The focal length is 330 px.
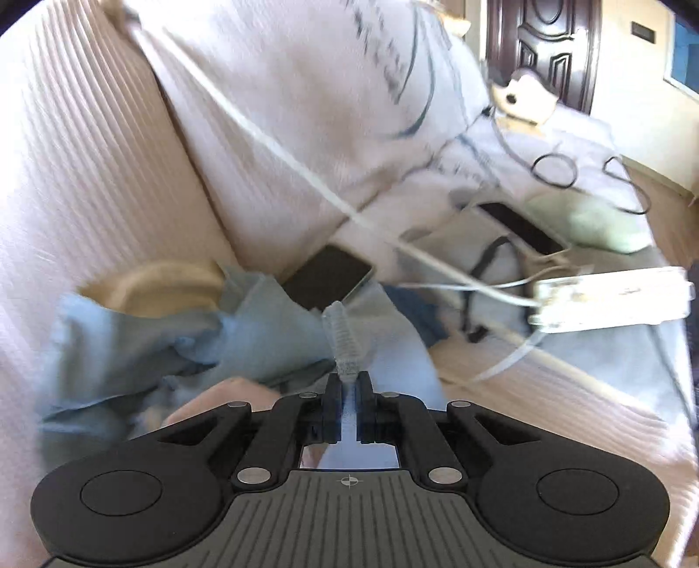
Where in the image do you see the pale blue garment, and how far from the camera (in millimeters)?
[244,337], 255 millimeters

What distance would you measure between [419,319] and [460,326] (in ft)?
0.148

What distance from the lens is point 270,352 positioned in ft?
0.820

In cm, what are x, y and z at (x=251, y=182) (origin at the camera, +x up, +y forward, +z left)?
(13.6, 34.2, 11.3)

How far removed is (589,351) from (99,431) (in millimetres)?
434

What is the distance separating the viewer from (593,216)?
33.9cm

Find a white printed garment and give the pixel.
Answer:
[327, 88]

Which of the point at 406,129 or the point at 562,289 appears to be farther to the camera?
the point at 406,129

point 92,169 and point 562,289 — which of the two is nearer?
point 92,169

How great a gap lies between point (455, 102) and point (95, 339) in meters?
0.945

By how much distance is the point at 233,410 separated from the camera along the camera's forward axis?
0.082 m

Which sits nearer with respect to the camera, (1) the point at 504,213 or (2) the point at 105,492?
(2) the point at 105,492

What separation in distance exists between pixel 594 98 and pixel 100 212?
3.176 metres

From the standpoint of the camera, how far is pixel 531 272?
29.7 cm

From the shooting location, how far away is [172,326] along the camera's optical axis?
23.8 centimetres

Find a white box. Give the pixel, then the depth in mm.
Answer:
(611, 297), 232 mm

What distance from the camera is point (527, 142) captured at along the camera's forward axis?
76.0cm

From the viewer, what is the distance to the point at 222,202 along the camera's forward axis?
325 mm

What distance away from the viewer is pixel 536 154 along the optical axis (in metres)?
0.698

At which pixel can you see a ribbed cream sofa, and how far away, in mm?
(87,175), 195 mm

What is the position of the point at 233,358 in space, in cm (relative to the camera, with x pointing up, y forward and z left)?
(-4.4, 24.6, 9.4)

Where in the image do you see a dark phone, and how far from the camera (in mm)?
(327, 275), 376 mm
